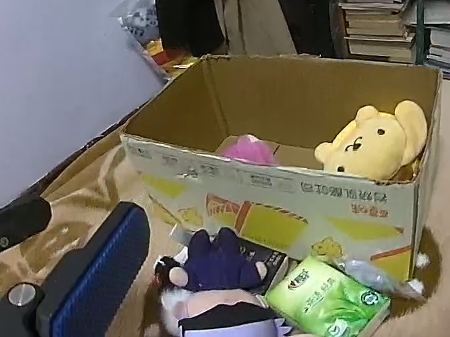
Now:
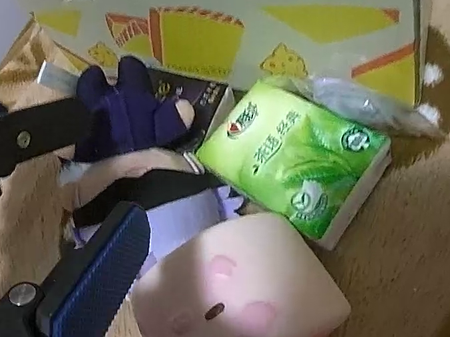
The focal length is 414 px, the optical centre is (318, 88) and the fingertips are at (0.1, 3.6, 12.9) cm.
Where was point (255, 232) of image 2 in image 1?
out of view
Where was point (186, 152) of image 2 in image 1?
[257, 293]
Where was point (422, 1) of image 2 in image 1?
[418, 221]
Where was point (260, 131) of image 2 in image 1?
[310, 288]
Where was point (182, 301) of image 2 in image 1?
out of view
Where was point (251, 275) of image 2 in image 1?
out of view
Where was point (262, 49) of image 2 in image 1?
[315, 238]
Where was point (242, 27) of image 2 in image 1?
[306, 224]
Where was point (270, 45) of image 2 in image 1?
[321, 236]
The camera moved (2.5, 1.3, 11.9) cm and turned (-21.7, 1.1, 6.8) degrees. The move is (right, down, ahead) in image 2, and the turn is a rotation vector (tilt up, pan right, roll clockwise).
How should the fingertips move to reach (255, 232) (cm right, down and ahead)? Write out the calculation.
Match in image 1: out of view, so can't triangulate
Estimated depth ≈ 13.9 cm
Right of the camera ≈ -2.2 cm
Down from the camera ≈ 5.1 cm
From the fingertips = (right, down, depth) - fingertips = (-2.2, 5.1, 13.9) - (0.1, 3.6, 12.9) = (-2.3, 1.5, 1.0) cm
Is that point where the fingertips would close? maybe
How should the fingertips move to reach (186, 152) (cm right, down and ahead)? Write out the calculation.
Match in image 1: (257, 293)
Lens distortion: large, but it mostly cancels out here
With the camera's turn undone = (257, 293) rotated by (21.7, -1.1, -6.8) degrees = (269, 128)
Parallax in x = 269 - 186 = 83 px
Pixels from centre = 269 - 318 = -49 px
Depth = (focal length · move right - pixels from centre · move ahead) / parallax = (414 · 2.5 - (-49) · 11.9) / 83 = (1035 - (-583.1)) / 83 = 1618.1 / 83 = 19.5 cm
Right of the camera ≈ -6.5 cm
Down from the camera ≈ 3.1 cm
From the fingertips = (right, down, depth) - fingertips = (-6.5, 3.1, 19.5) - (0.1, 3.6, 12.9) = (-6.6, -0.5, 6.6) cm
Is that point where the fingertips would close? no
